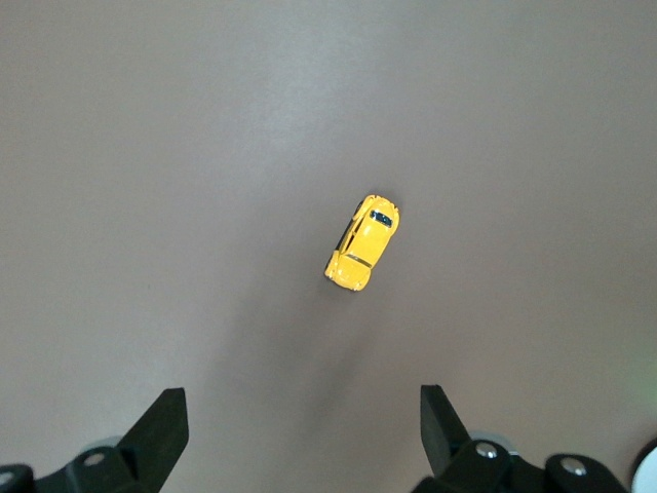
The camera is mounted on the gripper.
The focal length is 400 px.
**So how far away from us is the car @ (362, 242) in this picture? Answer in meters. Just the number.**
0.414

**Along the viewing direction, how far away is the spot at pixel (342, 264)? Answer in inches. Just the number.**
16.8

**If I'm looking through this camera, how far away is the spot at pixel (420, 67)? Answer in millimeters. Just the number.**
415

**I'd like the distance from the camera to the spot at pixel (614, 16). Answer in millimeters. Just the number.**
419

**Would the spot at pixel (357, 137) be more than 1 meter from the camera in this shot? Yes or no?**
no

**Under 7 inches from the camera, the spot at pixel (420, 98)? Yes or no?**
no

